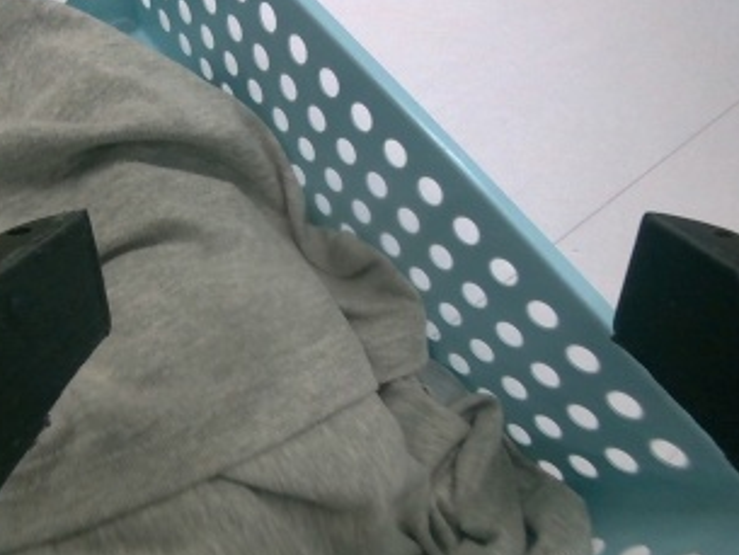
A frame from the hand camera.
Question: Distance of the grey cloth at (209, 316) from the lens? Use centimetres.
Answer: Approximately 14.0 centimetres.

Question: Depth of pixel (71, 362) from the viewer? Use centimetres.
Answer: Its depth is about 7.5 centimetres.

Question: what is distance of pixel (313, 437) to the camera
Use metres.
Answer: 0.138 metres, roughly.

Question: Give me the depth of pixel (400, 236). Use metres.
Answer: It's roughly 0.169 metres from the lens.

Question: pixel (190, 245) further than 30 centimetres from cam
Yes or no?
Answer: no

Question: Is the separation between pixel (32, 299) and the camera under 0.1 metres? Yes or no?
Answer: yes

